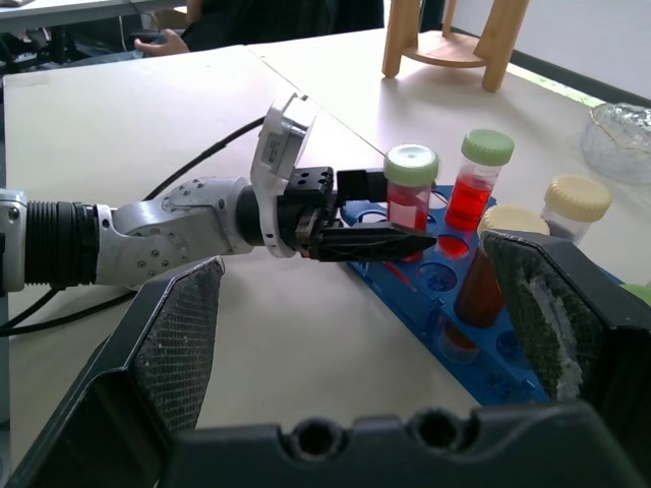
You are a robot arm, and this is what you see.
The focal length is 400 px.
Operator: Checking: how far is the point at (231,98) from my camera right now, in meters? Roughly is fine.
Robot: approximately 0.56 meters
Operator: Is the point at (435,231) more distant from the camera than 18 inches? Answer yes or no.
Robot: no
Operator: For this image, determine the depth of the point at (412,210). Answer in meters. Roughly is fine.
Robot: approximately 0.27 meters
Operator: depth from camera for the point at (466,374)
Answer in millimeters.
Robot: approximately 254 millimeters
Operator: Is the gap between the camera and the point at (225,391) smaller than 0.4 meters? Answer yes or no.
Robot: yes
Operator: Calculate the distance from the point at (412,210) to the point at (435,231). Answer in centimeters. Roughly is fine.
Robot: approximately 4 centimeters
